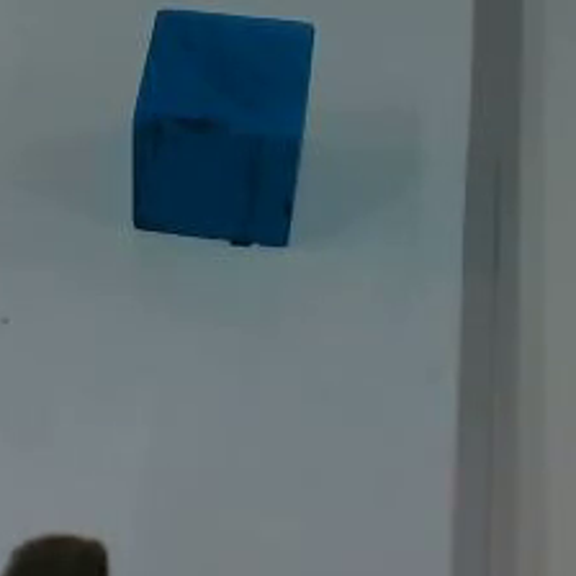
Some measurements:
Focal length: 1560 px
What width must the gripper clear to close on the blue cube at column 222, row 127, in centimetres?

around 4.9 centimetres

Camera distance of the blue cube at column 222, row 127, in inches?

around 17.8 inches

